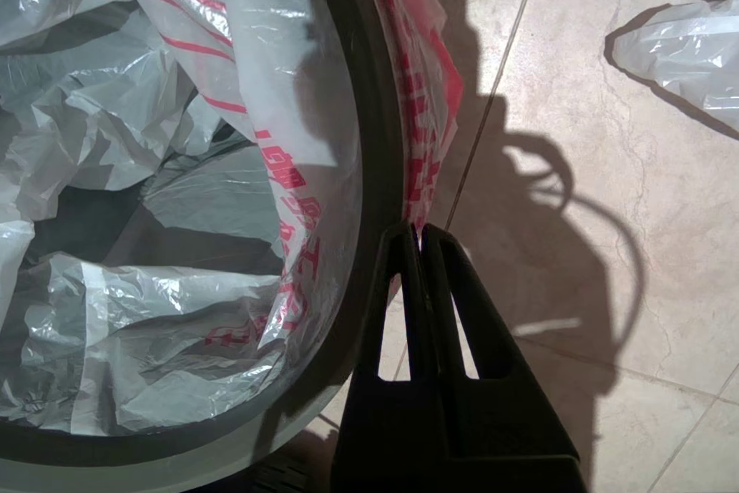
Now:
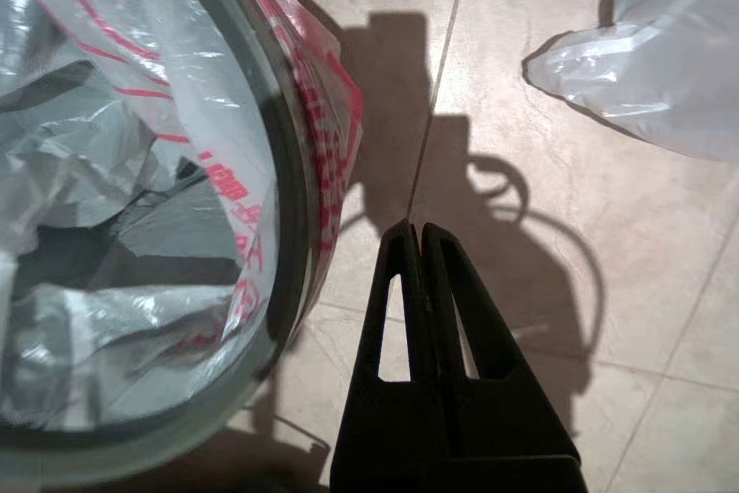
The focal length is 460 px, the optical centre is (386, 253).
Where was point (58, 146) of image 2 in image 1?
[87, 99]
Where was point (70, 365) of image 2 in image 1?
[82, 348]
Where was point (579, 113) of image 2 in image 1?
[665, 102]
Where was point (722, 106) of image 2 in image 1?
out of view
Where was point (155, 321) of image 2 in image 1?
[179, 307]
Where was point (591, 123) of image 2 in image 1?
[676, 114]
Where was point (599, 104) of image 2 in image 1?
[699, 94]
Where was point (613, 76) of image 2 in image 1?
[719, 61]
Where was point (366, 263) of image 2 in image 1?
hidden
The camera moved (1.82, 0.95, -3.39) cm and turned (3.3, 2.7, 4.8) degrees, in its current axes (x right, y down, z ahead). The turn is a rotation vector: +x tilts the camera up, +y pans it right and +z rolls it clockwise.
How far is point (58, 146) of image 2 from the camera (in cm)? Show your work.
Match in image 1: (87, 99)
Lens distortion: small
Corrected for the turn = (87, 99) rotated by (-3.3, -2.7, -4.8) degrees = (49, 150)
Parallax in x = 49 - 58 = -9 px, too small to triangulate
Depth: about 25.8 cm
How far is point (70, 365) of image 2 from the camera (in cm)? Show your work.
Match in image 1: (82, 348)
Lens distortion: small
Corrected for the turn = (82, 348) rotated by (-3.3, -2.7, -4.8) degrees = (55, 407)
Parallax in y = 407 - 365 = 42 px
Pixels from centre = 407 - 253 = 154 px
Depth = (focal length * move down - pixels from centre * move ahead) / parallax = (460 * 0.95 - 154 * (-3.39)) / 42 = (437 - (-522.06)) / 42 = 959.06 / 42 = 22.8 cm
